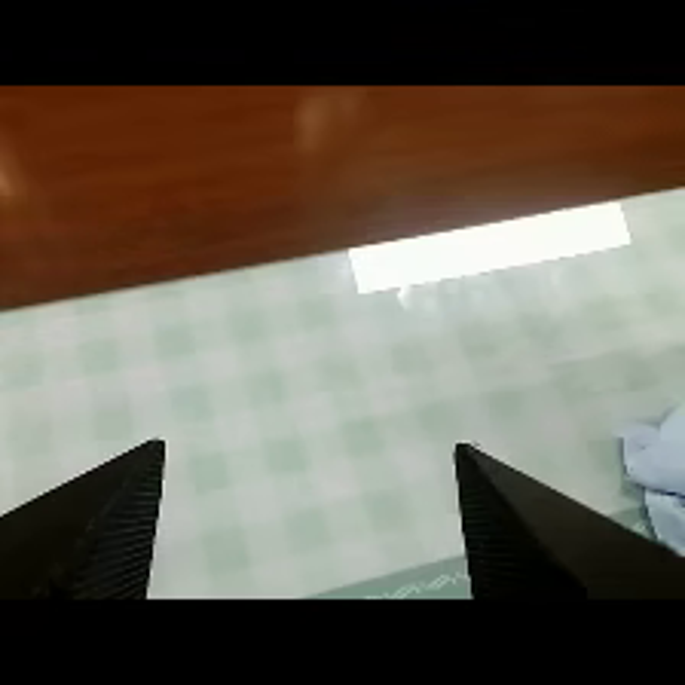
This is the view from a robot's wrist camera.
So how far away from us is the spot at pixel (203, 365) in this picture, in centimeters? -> About 74.7 centimeters.
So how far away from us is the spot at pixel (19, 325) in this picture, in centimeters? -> About 75.5 centimeters.
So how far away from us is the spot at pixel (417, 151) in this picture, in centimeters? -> About 91.4 centimeters.
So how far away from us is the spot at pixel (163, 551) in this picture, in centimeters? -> About 65.0 centimeters.
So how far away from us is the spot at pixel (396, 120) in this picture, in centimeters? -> About 93.9 centimeters.
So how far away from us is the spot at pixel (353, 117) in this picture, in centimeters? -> About 93.8 centimeters.
